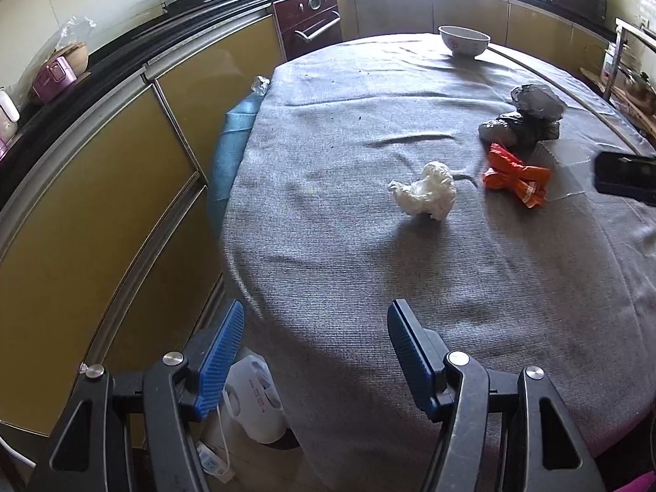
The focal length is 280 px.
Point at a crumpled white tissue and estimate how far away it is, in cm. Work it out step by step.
Position in the image: (425, 190)
Edge pixels: (418, 179), (439, 221)
Span in pixels = sqrt((439 - 418)^2 + (221 - 179)^2) = 47 px
Actual span ≈ 3.6 cm
Distance = focal length * actual span / span in pixels = 280 * 3.6 / 47 = 21.4 cm
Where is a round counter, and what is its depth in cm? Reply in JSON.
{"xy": [313, 283], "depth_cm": 20.3}
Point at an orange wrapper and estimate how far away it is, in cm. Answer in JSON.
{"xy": [514, 180], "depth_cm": 21.0}
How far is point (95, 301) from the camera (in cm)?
30.3
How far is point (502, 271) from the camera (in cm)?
18.1
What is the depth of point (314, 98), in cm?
38.0
